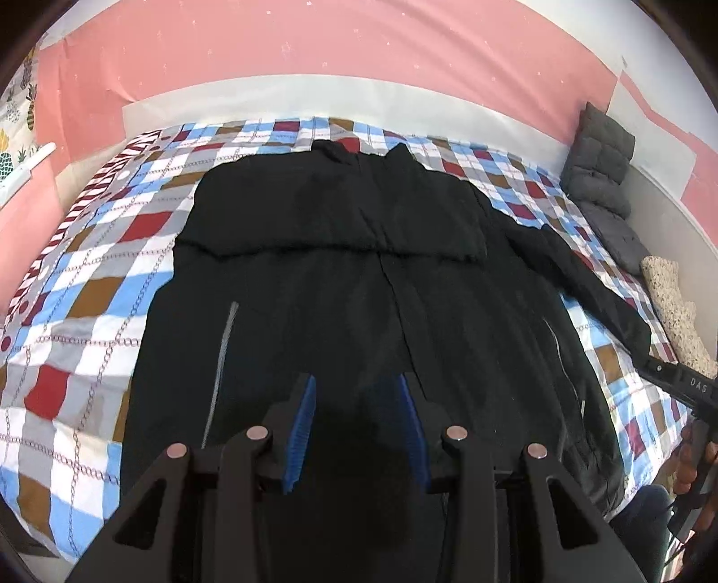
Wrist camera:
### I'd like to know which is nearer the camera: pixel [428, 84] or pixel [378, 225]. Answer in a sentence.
Comparing pixel [428, 84] with pixel [378, 225], the nearer to the camera is pixel [378, 225].

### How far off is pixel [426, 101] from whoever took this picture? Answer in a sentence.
The camera is separated from pixel [426, 101] by 626 mm.

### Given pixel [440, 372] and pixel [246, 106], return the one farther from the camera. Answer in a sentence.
Between pixel [246, 106] and pixel [440, 372], the one that lies farther from the camera is pixel [246, 106].

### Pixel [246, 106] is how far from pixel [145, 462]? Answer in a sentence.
As the crow flies, pixel [145, 462] to pixel [246, 106] is 847 mm.

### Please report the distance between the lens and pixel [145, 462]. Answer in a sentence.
Pixel [145, 462] sits 133 mm from the camera.

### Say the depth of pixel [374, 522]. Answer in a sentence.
The depth of pixel [374, 522] is 137 mm.

